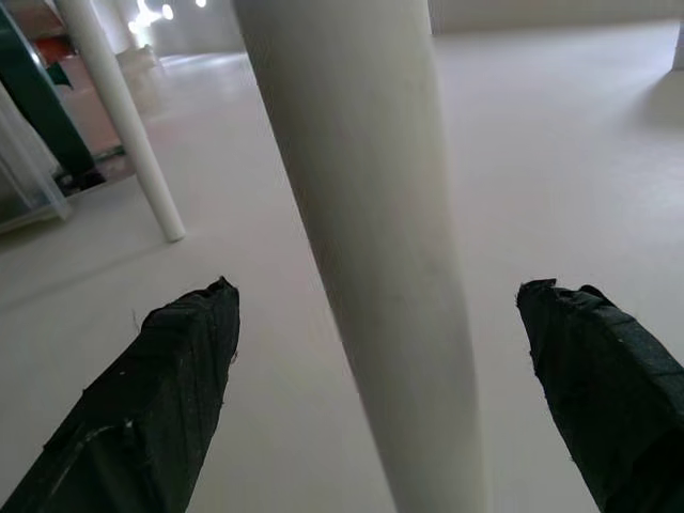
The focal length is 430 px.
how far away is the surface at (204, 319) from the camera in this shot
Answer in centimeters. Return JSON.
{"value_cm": 8.2}
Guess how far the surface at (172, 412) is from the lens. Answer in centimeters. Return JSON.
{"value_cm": 6.7}
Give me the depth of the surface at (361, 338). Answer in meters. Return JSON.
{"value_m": 0.076}
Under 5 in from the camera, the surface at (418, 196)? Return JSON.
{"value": true}
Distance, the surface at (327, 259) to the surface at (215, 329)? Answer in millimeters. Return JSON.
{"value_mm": 32}
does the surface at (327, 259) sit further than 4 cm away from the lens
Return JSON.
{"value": true}
